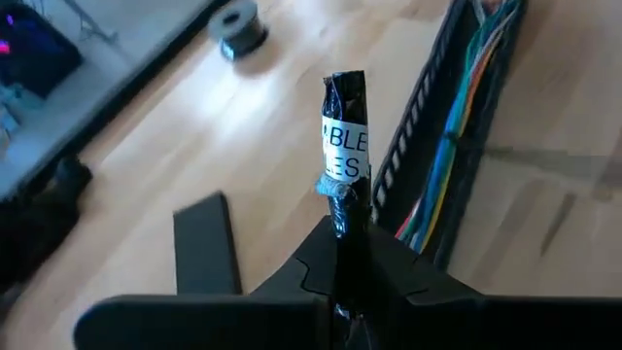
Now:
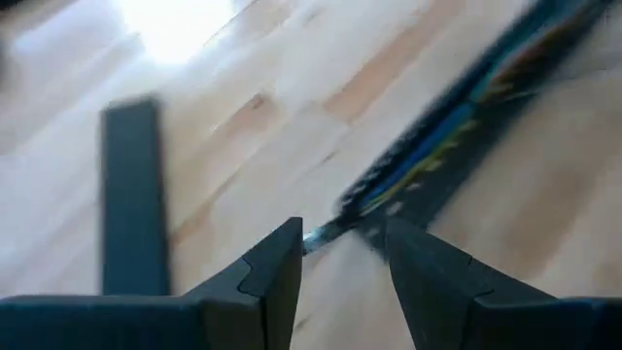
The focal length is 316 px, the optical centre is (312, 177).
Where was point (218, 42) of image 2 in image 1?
[273, 122]
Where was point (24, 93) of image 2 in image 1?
[108, 210]
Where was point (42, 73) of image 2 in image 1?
[121, 188]
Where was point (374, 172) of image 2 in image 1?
moved
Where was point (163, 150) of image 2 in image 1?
[235, 248]
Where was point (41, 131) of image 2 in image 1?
[122, 246]
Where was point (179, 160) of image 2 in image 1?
[252, 257]
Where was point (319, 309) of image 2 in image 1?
out of view
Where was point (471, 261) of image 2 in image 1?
on the gripper
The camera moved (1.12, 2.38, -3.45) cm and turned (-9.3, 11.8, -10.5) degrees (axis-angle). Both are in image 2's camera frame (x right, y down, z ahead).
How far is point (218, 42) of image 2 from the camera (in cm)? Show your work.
Same point in image 1: (273, 122)
Lens distortion: small
Without the rotation = (273, 122) rotated by (9.3, -11.8, 10.5) degrees = (218, 50)
Shift in y = 50 - 42 = 8 px, too small to triangulate
Depth by eye ~ 32.3 cm
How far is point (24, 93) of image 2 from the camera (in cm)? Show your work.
Same point in image 1: (108, 210)
Lens distortion: small
Without the rotation = (108, 210) rotated by (9.3, -11.8, 10.5) degrees = (0, 108)
Shift in x = 0 - 24 = -24 px
Pixels from centre = 0 - 312 = -312 px
Depth = (focal length * move right - pixels from centre * move ahead) / shift = (316 * 1.12 - (-312) * (-3.45)) / (-24) = (353.92 - 1076.4) / (-24) = -722.48 / (-24) = 30.1 cm
